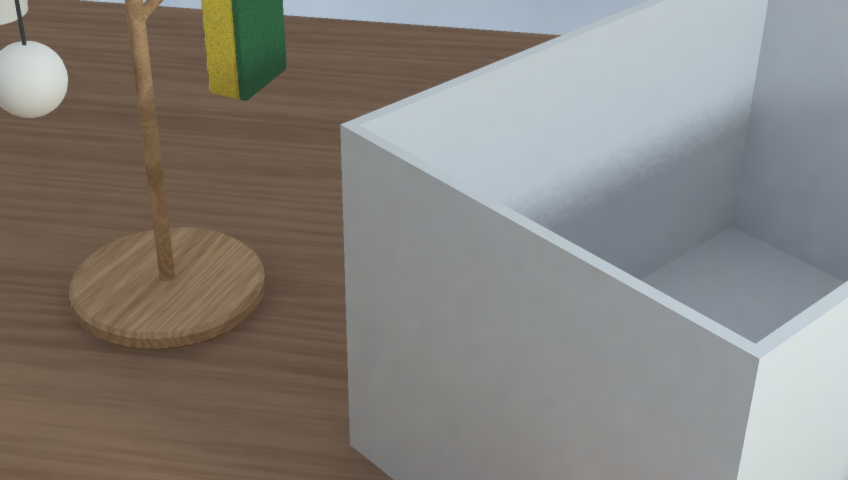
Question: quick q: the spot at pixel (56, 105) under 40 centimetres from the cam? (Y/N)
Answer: N.

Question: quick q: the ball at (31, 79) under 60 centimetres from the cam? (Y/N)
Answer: N.

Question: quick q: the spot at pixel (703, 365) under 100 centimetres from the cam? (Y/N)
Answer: Y.

